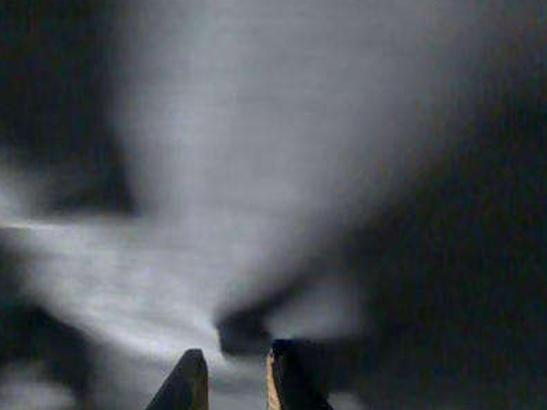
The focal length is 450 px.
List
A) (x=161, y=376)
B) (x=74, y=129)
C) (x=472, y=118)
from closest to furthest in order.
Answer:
(x=472, y=118) → (x=74, y=129) → (x=161, y=376)

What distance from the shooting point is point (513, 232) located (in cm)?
7.1

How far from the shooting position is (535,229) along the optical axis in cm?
7.0

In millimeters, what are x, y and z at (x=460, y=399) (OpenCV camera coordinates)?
(35, 37, 87)

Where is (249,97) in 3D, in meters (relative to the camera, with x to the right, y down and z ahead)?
(-0.004, -0.018, 0.077)

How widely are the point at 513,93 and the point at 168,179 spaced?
0.196ft

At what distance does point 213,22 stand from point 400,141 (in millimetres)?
36

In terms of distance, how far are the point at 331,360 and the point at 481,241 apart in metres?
0.039

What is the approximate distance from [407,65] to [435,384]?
2.32 inches

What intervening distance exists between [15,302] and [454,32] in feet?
0.392

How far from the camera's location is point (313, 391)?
72 millimetres

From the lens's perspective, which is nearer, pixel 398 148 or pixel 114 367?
pixel 398 148

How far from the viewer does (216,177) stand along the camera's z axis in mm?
85

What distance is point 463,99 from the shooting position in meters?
0.066

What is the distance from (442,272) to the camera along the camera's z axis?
78mm

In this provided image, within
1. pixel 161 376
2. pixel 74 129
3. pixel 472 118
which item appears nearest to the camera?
pixel 472 118

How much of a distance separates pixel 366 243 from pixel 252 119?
2.9cm

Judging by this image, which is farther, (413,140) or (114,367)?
(114,367)

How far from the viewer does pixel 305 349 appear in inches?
3.73

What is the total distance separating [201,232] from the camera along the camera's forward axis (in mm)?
91

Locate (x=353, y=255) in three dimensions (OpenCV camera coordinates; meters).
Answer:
(0.014, 0.009, 0.082)

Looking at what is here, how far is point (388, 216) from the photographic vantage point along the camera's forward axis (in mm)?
77
